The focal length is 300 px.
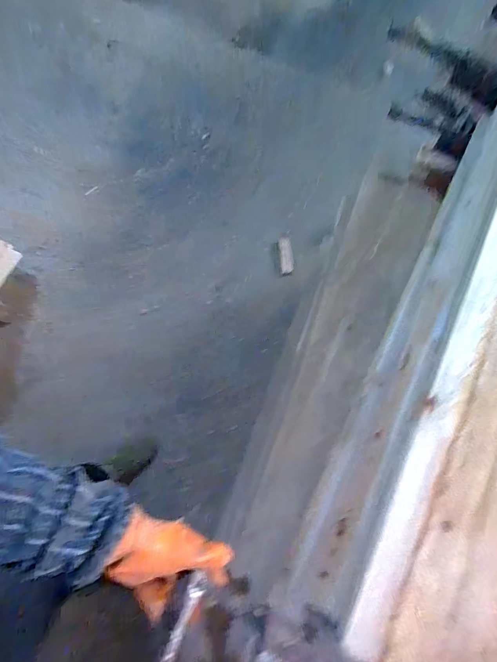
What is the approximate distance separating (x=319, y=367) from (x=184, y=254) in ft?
2.568

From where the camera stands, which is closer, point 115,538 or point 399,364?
point 115,538

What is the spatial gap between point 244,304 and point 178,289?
0.901ft

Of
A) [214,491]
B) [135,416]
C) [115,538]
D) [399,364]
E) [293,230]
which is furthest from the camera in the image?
[293,230]

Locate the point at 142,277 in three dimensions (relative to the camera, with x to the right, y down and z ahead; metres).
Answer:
(-0.427, -0.213, 1.190)

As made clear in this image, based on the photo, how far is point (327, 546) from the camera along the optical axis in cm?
42.3

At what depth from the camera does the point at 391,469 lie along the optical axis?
1.320 feet

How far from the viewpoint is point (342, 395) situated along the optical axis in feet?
2.056

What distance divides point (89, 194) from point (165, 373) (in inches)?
32.85

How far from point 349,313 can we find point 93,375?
91.2 cm

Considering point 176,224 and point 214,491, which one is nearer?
point 214,491

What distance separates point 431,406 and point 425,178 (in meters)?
0.772

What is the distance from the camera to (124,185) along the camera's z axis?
1270 millimetres

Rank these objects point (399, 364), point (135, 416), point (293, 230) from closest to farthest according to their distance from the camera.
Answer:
point (399, 364) < point (135, 416) < point (293, 230)

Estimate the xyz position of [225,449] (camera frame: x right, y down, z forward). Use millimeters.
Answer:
(-76, 401, 999)

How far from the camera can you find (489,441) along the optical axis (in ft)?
1.279

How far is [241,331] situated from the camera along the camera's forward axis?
1.142 metres

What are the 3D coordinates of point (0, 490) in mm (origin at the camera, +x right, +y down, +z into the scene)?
(-215, 138, 257)

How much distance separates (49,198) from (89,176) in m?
0.196

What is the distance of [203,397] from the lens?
3.499 feet

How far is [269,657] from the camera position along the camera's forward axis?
1.011ft

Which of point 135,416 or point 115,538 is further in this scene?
point 135,416

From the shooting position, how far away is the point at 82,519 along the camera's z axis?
289mm
